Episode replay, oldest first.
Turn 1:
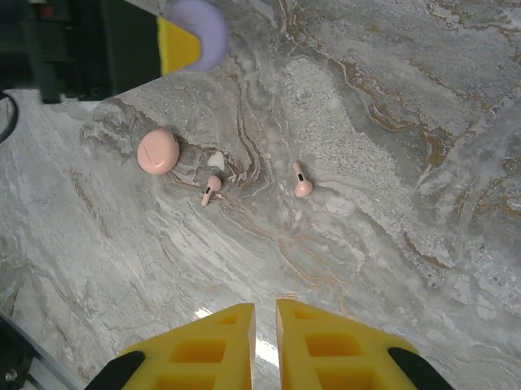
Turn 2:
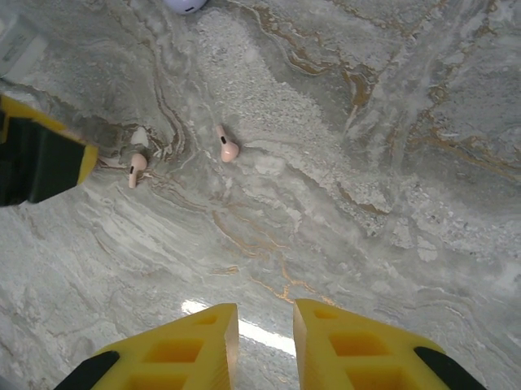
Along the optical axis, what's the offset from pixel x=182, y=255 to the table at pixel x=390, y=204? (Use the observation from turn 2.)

-2.3 inches

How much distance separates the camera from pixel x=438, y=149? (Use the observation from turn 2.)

8.1 inches

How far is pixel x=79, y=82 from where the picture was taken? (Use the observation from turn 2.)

13.1 inches

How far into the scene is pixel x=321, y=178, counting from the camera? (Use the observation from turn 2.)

9.2 inches

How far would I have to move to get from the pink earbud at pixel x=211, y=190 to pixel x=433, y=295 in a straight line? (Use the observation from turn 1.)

8.2 inches

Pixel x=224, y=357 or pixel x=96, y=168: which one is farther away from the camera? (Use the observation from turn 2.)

pixel x=96, y=168

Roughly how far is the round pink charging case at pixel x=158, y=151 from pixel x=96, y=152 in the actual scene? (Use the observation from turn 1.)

4.9 inches

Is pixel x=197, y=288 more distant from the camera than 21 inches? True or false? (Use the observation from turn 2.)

false

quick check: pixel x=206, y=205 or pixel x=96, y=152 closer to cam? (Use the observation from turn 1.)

pixel x=206, y=205

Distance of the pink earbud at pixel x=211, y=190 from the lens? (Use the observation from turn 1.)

12.3 inches

